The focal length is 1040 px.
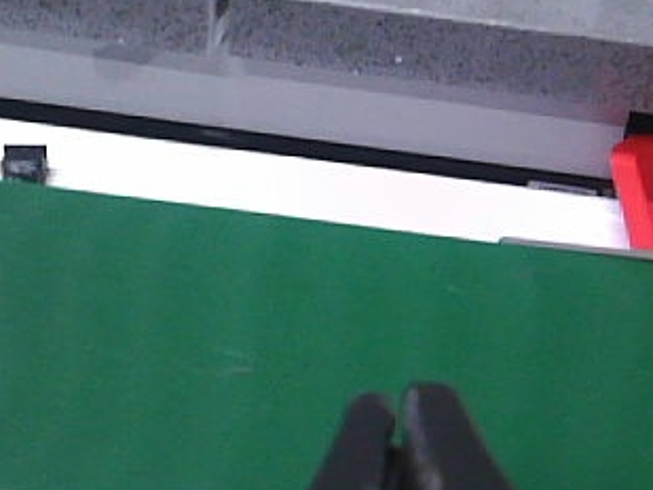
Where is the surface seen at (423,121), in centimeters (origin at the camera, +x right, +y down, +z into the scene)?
(5.3, -6.8, 56.3)

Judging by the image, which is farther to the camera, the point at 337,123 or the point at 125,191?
the point at 337,123

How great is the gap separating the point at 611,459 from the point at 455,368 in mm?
55

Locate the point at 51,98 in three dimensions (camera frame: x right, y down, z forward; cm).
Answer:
(-15.2, -8.2, 58.6)

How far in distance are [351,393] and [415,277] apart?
0.216 feet

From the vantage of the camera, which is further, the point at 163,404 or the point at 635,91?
the point at 635,91

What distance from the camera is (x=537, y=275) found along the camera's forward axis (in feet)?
1.227

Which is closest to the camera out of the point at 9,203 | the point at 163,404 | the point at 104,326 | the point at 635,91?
the point at 163,404

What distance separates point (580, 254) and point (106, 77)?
300 mm

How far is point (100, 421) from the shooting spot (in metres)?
0.299

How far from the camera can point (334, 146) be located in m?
0.583

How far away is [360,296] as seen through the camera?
0.356 meters

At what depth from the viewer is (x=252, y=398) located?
31.1 cm

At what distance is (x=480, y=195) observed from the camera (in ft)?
1.831

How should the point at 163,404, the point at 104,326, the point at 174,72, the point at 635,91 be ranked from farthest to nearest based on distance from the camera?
the point at 174,72 > the point at 635,91 > the point at 104,326 > the point at 163,404

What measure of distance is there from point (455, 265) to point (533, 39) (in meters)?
0.187

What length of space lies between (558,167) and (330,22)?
152 mm

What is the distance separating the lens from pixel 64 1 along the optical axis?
0.540 metres

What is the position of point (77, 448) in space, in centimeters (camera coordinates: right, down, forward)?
(-6.7, 5.4, 29.0)

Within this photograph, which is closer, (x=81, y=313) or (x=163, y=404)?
(x=163, y=404)

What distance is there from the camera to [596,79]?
52.1 cm

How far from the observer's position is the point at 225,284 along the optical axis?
35.6cm
